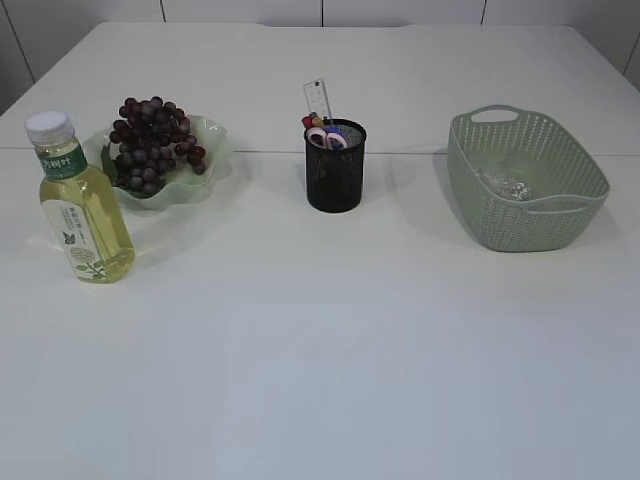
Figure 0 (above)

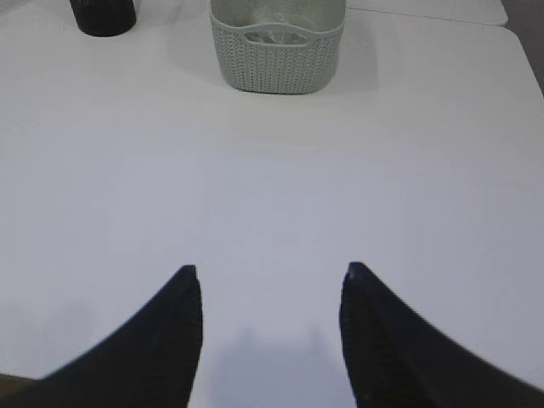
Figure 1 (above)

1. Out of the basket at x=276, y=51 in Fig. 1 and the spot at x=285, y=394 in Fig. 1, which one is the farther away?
the basket at x=276, y=51 in Fig. 1
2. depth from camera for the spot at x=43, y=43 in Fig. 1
54.4cm
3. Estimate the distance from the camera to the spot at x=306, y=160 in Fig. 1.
44.6cm
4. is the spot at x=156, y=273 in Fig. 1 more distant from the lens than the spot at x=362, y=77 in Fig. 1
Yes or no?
no
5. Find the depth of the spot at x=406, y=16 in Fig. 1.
63.5cm
